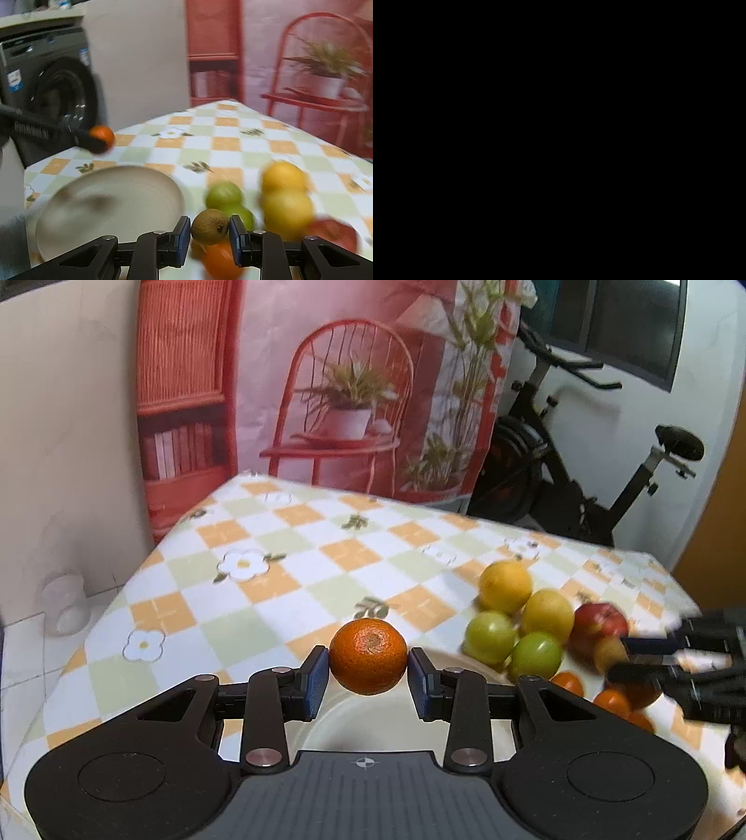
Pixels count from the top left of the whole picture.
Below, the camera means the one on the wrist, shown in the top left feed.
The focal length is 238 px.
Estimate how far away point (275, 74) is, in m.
0.816
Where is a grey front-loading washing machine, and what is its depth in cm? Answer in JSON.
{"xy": [46, 81], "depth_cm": 81.3}
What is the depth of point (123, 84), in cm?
122.8
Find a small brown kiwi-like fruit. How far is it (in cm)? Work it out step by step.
Location: (209, 226)
Edge pixels: (207, 245), (211, 208)
Size in pixels = sqrt((211 - 207)^2 + (245 - 208)^2) = 37 px
Real size ≈ 2.3 cm
Depth = focal length * real size / size in pixels = 238 * 2.3 / 37 = 14.8 cm
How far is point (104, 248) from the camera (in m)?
0.080
